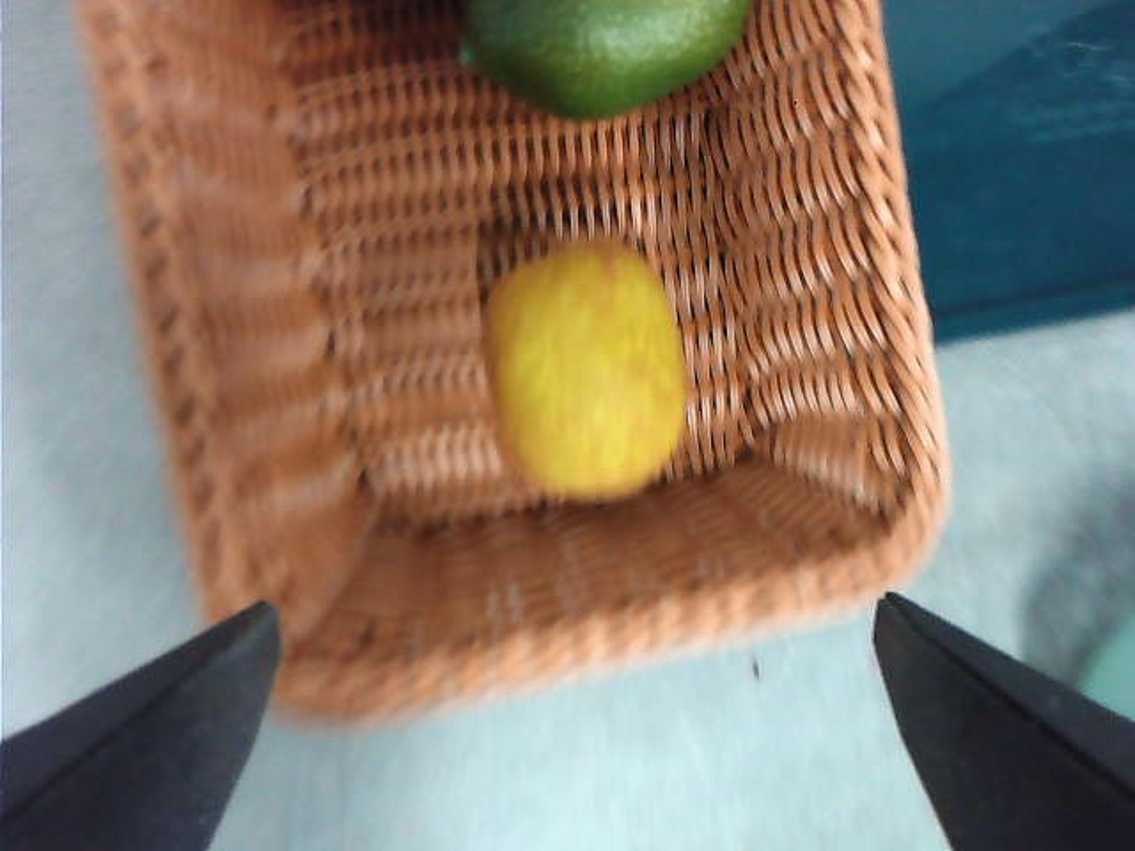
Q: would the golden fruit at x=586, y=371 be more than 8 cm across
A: no
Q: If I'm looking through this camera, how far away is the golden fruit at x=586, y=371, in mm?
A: approx. 213 mm
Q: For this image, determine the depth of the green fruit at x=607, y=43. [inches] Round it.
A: approx. 8 in
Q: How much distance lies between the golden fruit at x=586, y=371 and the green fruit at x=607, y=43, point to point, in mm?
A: approx. 88 mm
